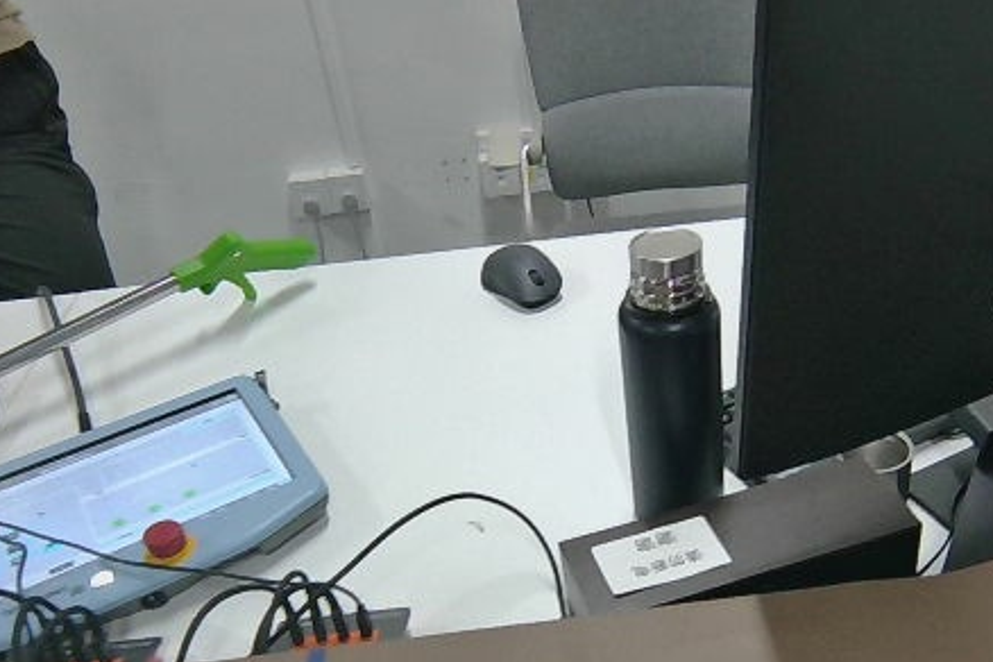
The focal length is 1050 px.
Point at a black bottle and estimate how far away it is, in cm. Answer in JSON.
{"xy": [669, 309], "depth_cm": 68.2}
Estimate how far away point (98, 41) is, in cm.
212.8
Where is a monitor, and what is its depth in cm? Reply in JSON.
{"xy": [973, 87], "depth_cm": 51.4}
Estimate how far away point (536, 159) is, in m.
1.939
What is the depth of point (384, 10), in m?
2.161
